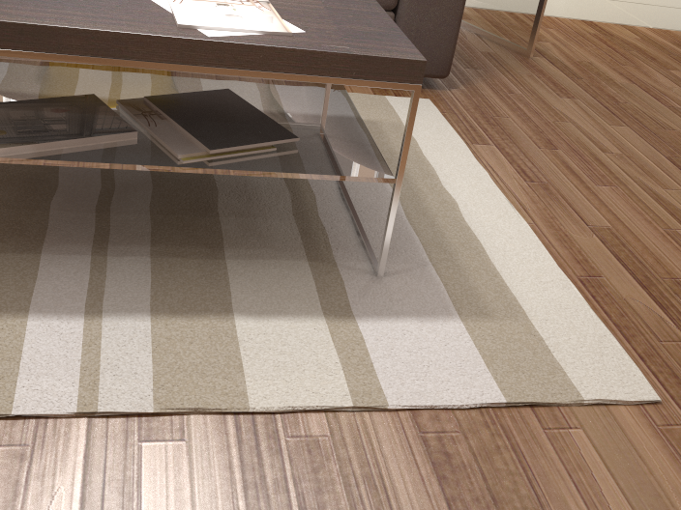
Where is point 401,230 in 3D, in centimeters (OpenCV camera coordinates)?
(17, -7, 231)

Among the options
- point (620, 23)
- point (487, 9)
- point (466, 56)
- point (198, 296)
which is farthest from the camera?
point (620, 23)

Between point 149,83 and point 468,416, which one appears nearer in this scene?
point 468,416

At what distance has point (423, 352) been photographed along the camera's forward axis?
1843mm

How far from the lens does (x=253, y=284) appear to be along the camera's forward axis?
1.97 m

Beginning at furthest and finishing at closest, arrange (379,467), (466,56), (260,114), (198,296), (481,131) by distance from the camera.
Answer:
1. (466,56)
2. (481,131)
3. (260,114)
4. (198,296)
5. (379,467)

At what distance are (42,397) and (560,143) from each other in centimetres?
215

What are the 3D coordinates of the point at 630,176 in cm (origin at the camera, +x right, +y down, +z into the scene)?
(100, -27, 293)

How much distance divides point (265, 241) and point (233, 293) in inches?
10.2

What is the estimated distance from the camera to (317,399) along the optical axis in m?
1.66

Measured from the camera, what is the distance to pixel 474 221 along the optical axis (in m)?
2.43

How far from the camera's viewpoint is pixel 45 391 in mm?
1576

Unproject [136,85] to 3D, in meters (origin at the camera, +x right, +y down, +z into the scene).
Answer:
(-0.53, -0.44, 2.23)

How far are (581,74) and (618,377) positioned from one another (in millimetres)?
2413

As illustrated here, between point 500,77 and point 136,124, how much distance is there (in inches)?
83.4

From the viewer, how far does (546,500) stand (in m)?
1.53

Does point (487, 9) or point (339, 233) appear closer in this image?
point (339, 233)

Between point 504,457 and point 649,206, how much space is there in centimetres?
142

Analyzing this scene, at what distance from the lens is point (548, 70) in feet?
12.9

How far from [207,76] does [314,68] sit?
673 millimetres

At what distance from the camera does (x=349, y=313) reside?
1.94 metres

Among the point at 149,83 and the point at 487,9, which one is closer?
the point at 149,83

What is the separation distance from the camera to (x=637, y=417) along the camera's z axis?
5.81 ft
